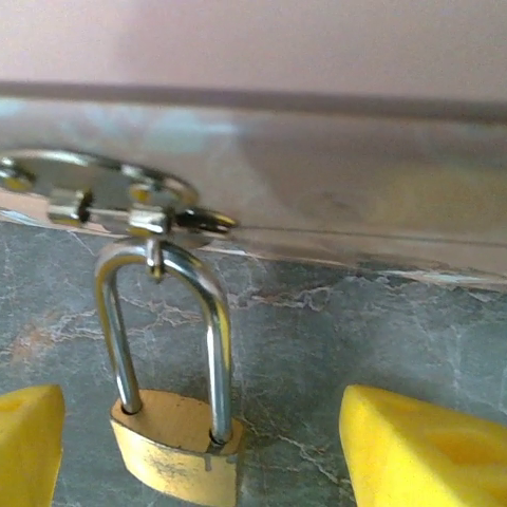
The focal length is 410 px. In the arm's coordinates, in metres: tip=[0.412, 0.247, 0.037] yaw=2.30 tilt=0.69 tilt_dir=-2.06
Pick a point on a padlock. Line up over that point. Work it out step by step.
Padlock: pixel (174, 453)
Going straight down, the gripper lands at: (204, 404)
Offset right in the picture ≈ -0.005 m
Offset up in the picture ≈ -0.009 m
Picture right, in the arm's axes = (cos(yaw), sin(yaw)) = (cos(2.30), sin(2.30)) = (-0.666, 0.746)
Picture up, in the arm's axes = (-sin(yaw), cos(yaw)) = (-0.746, -0.666)
Move = offset right × picture right + offset up × picture up = -0.005 × (-0.666, 0.746) + (-0.009) × (-0.746, -0.666) = (0.010, 0.002) m
New position = tip + move = (0.412, 0.247) + (0.010, 0.002) = (0.422, 0.249) m
Distance to move = √(0.010² + 0.002²) = 0.010 m
Lined up to begin with (within 0.02 m)? 0.010 < 0.02, so yes
